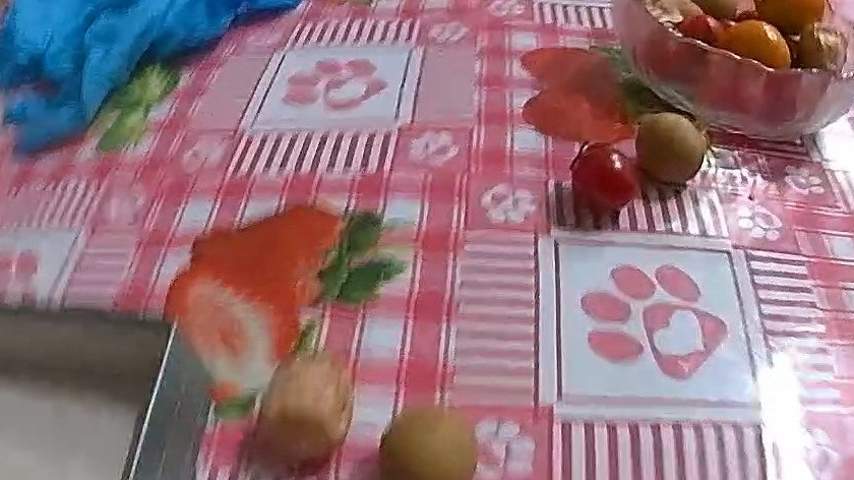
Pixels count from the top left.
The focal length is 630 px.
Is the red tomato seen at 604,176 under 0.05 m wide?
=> yes
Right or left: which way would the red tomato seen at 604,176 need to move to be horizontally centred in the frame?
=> left
